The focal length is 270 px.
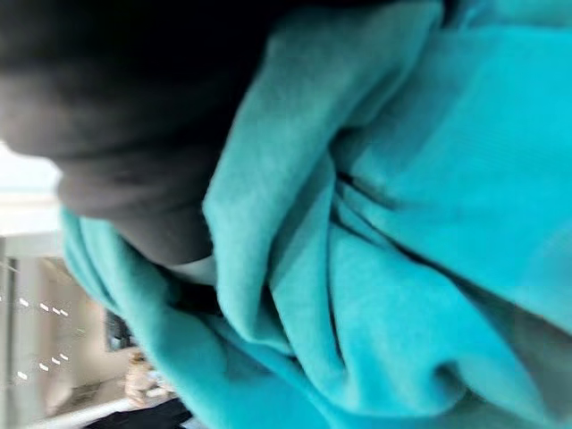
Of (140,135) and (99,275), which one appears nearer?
(140,135)

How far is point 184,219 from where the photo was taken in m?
0.07

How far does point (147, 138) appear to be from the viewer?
0.172ft

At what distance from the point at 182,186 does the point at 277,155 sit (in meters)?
0.02

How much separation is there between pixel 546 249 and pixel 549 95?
25 mm

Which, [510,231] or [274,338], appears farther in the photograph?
[274,338]

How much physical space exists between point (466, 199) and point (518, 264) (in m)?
0.01

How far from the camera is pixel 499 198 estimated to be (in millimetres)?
47

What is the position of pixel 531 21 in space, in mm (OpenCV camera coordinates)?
(44, -35, 45)

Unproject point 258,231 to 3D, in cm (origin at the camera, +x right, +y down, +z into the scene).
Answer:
(-0.4, 0.1, 5.4)

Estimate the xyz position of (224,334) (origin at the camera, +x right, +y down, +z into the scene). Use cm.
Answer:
(-1.5, 3.0, 7.5)

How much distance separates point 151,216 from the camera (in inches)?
2.57

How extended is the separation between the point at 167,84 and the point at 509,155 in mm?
60

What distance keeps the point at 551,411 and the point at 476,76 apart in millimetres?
62

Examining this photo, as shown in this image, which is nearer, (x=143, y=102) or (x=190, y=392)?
(x=143, y=102)

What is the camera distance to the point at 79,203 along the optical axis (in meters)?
0.07

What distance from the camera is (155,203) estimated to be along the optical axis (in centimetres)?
6.2

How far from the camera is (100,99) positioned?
46 millimetres

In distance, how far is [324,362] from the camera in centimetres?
6.2

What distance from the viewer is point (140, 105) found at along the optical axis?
4.8cm
